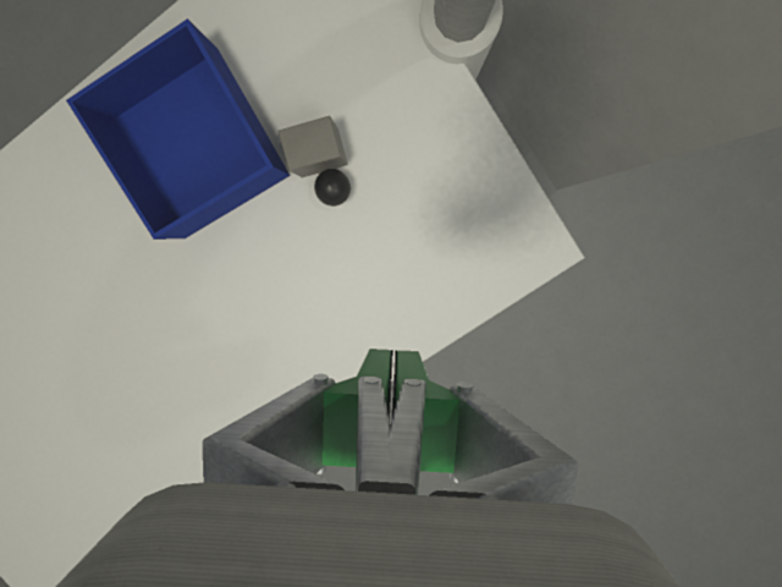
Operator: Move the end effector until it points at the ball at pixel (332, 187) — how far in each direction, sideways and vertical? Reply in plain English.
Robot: The in-plane displacement between the gripper axis and the ball at pixel (332, 187) amounts to 7.3 cm left and 10.2 cm up.
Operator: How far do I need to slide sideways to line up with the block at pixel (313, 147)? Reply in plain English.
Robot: The lateral move that lines the hand up with the block at pixel (313, 147) is 9.1 cm left.
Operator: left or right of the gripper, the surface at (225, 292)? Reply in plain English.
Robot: In this image, the surface at (225, 292) sits on the gripper's left.
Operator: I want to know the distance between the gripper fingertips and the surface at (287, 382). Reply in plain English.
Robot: Measured from the fingertips, the surface at (287, 382) is 39.4 cm away.
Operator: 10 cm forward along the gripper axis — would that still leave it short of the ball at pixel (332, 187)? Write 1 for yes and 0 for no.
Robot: 1
